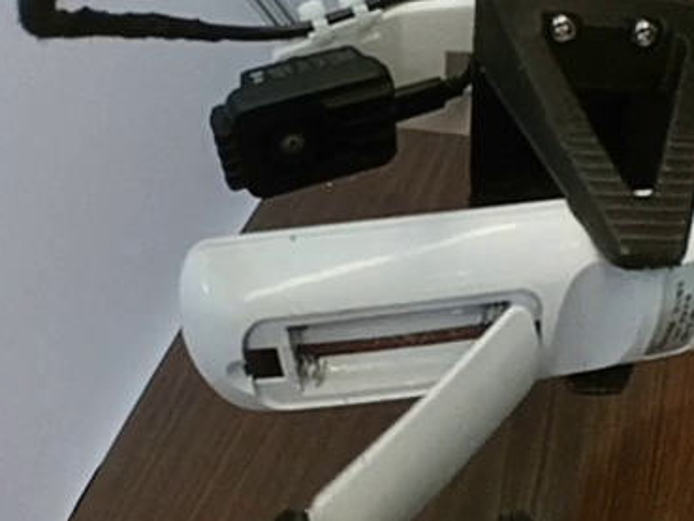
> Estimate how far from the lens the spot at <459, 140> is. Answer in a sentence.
The estimated depth of the spot at <459, 140> from the camera is 0.591 metres.
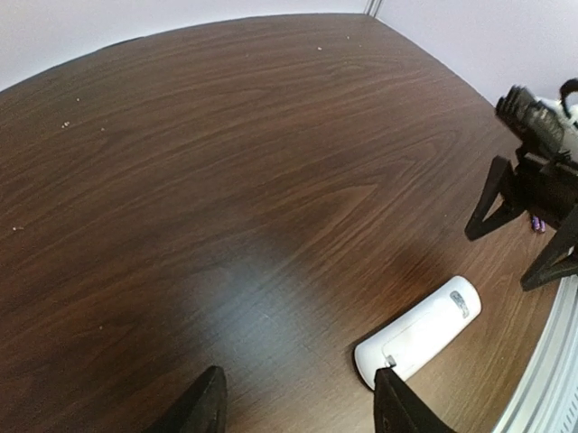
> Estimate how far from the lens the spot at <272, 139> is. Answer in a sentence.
The estimated depth of the spot at <272, 139> from the camera is 0.320 metres.
